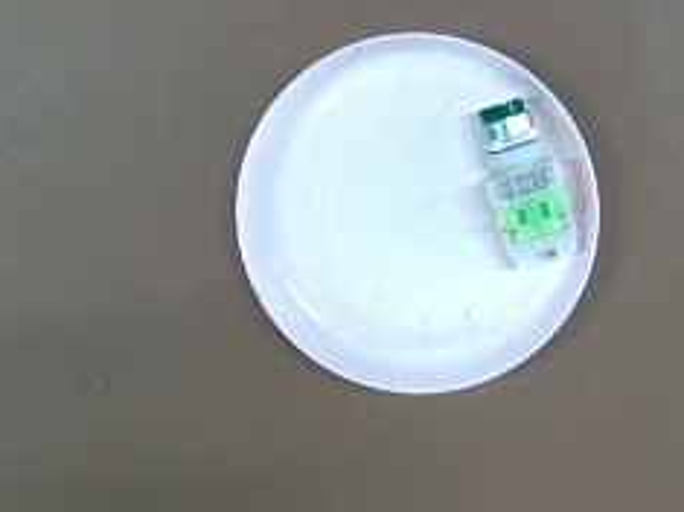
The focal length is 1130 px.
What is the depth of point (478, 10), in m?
0.571
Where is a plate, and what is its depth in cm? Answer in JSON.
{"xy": [379, 269], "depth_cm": 58.9}
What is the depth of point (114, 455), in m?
0.613
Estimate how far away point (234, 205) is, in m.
0.591
